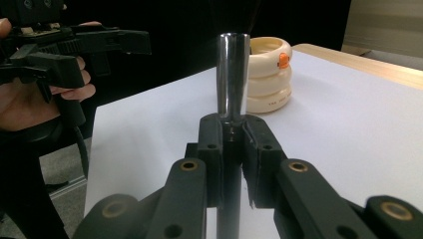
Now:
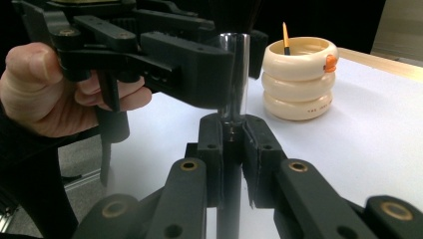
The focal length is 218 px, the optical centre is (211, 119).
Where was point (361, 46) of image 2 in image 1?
[331, 41]
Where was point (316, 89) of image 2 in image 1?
[275, 83]
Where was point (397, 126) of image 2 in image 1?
[345, 113]
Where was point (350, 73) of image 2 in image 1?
[312, 67]
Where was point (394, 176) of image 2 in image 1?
[337, 156]
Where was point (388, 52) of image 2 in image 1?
[360, 45]
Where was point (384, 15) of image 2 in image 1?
[354, 10]
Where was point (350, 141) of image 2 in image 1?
[305, 129]
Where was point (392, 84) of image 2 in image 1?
[346, 76]
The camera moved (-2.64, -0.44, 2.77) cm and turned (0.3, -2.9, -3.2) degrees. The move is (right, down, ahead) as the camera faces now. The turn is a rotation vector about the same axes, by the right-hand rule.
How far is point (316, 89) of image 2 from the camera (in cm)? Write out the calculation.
Same point in image 1: (275, 83)
Lens distortion: small
Without the rotation = (275, 83) rotated by (-0.3, 2.9, 3.2) degrees = (289, 88)
Parallax in x = 289 - 316 = -27 px
Pixels from centre = 289 - 211 = 78 px
Depth = (focal length × move right - pixels from centre × move ahead) / parallax = (218 × (-2.64) - 78 × 2.77) / (-27) = (-575.52 - 216.06) / (-27) = -791.58 / (-27) = 29.3 cm
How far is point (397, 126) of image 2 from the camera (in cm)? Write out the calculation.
Same point in image 1: (345, 113)
Lens distortion: small
Without the rotation = (345, 113) rotated by (-0.3, 2.9, 3.2) degrees = (361, 122)
Parallax in x = 361 - 397 = -36 px
Pixels from centre = 361 - 211 = 150 px
Depth = (focal length × move right - pixels from centre × move ahead) / parallax = (218 × (-2.64) - 150 × 2.77) / (-36) = (-575.52 - 415.5) / (-36) = -991.02 / (-36) = 27.5 cm
